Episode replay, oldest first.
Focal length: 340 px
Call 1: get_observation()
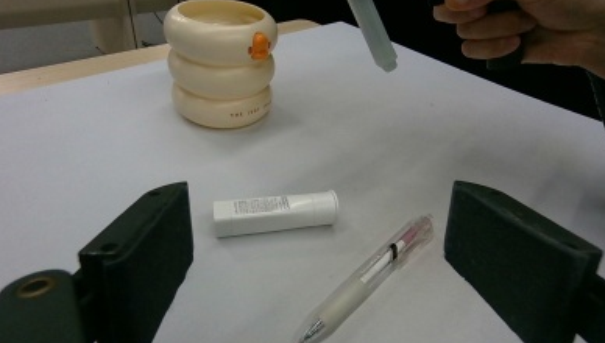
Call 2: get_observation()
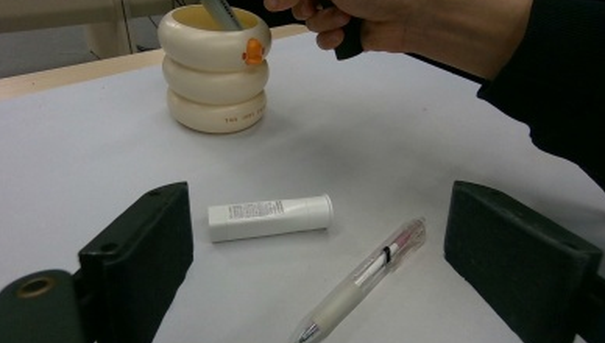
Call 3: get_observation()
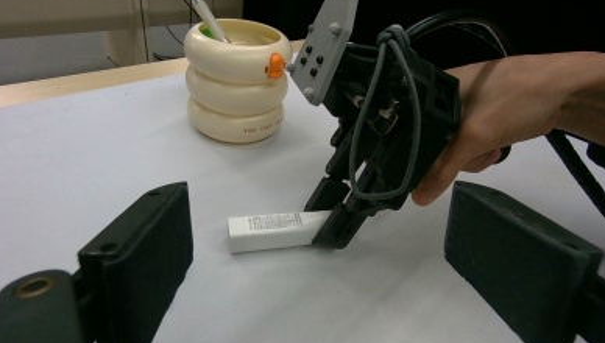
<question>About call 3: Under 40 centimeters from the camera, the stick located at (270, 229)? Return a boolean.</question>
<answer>True</answer>
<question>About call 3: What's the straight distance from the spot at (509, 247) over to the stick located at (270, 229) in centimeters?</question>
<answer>17.4 centimeters.</answer>
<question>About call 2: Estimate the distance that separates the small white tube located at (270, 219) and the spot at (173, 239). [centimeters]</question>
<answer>15.2 centimeters.</answer>
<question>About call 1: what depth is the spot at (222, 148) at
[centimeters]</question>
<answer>31.3 centimeters.</answer>
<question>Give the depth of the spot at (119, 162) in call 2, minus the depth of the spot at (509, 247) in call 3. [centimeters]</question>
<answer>20.7 centimeters.</answer>
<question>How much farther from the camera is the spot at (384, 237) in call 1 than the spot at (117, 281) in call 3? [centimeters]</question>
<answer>19.6 centimeters.</answer>
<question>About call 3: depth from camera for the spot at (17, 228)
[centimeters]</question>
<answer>22.5 centimeters.</answer>
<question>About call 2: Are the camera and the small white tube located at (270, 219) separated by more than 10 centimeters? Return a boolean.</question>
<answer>True</answer>
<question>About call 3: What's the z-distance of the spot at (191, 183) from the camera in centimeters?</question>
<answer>28.9 centimeters.</answer>
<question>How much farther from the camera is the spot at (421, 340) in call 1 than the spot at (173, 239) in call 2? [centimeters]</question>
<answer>11.6 centimeters.</answer>
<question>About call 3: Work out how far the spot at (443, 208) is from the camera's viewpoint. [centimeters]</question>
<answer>31.9 centimeters.</answer>
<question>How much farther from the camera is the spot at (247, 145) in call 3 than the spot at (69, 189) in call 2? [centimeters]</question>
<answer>9.1 centimeters.</answer>
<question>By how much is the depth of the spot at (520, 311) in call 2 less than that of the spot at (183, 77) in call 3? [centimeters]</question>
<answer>37.2 centimeters.</answer>
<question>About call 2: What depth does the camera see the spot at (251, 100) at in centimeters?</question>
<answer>32.9 centimeters.</answer>
